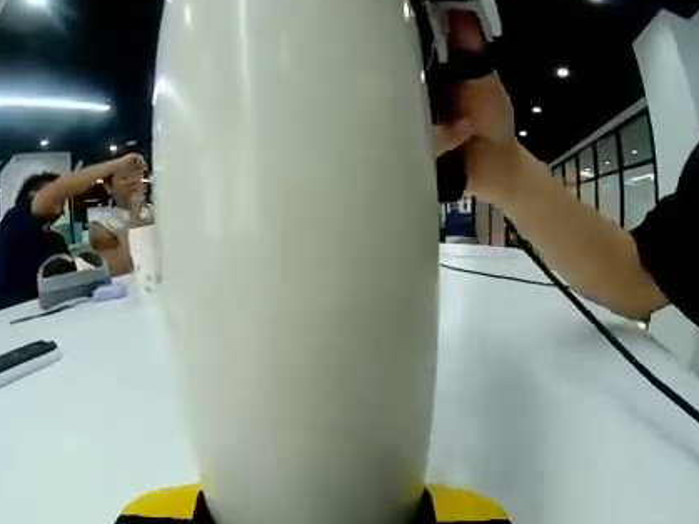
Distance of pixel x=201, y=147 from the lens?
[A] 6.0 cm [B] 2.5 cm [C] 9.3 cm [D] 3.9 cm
[A] 6.0 cm
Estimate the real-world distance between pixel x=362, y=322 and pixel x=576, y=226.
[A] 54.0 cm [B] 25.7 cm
[B] 25.7 cm
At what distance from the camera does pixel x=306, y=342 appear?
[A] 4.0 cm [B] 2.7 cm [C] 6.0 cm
[C] 6.0 cm
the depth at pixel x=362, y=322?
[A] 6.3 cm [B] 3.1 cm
[A] 6.3 cm
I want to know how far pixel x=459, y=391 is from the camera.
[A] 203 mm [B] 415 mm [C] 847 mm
[A] 203 mm
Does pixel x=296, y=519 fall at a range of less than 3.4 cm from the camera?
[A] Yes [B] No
[B] No
